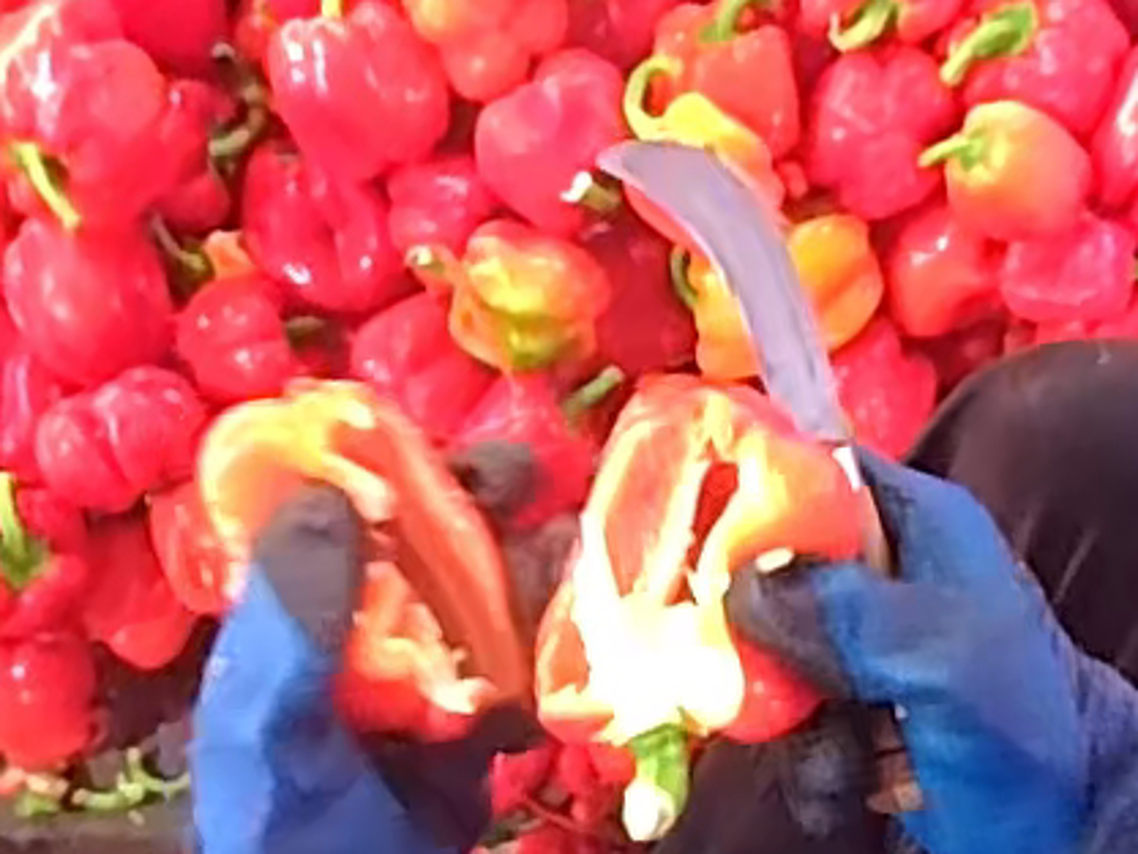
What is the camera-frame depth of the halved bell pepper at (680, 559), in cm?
36.8
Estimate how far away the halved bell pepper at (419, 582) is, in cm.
39.1
